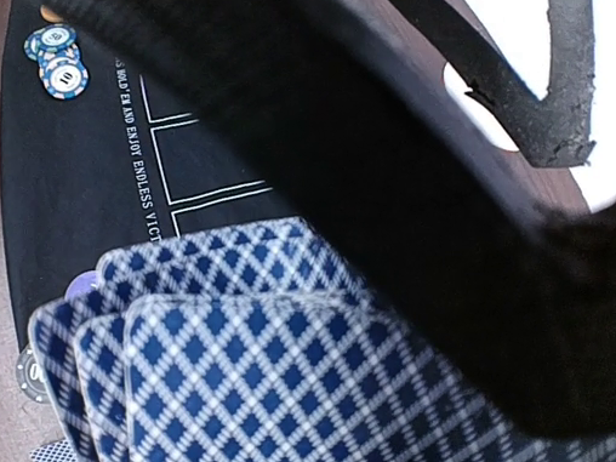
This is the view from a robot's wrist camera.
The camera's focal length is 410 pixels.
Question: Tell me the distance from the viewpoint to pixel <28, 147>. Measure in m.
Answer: approximately 0.271 m

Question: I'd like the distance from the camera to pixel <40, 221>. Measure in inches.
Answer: approximately 10.1 in

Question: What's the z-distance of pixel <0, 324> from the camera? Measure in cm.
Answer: approximately 22.9 cm

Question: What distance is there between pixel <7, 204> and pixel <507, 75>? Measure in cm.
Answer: approximately 32.1 cm

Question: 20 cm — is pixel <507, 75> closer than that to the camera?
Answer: yes

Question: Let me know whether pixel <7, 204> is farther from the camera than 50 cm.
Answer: no

